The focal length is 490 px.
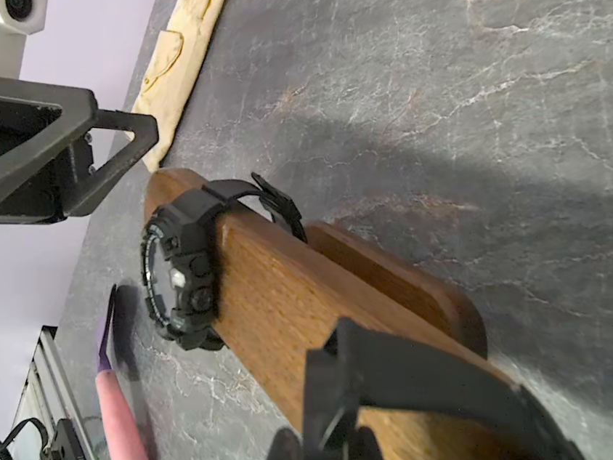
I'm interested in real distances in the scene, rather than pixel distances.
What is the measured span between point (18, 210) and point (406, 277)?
20.5 centimetres

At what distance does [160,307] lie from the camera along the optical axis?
221 mm

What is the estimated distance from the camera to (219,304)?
213mm

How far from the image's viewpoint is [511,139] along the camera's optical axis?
0.21 m

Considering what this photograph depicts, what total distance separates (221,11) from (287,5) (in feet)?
0.42

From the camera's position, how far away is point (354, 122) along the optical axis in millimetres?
291

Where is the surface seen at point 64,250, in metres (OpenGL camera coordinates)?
(-0.349, -0.024, -0.718)

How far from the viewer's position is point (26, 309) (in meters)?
0.71

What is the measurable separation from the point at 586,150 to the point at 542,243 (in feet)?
0.12

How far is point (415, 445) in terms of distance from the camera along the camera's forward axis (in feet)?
0.39

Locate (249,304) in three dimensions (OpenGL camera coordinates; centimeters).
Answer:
(-2.2, -2.6, -19.1)

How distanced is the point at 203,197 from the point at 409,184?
104 millimetres

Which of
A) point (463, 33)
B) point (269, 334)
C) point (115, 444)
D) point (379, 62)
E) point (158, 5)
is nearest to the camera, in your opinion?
point (269, 334)

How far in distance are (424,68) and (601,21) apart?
0.09 meters

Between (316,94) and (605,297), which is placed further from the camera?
(316,94)

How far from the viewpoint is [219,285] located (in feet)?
0.70

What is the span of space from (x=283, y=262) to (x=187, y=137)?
0.34 m

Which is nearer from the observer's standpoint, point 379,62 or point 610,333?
point 610,333

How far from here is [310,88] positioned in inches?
13.10

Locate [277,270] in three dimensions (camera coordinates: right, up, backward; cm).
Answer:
(-1.0, -1.3, -17.6)

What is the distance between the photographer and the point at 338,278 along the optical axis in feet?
0.55

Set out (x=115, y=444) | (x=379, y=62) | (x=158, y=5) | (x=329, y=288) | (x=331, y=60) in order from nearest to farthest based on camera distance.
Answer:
(x=329, y=288), (x=379, y=62), (x=331, y=60), (x=115, y=444), (x=158, y=5)

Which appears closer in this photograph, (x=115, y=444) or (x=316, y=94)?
(x=316, y=94)
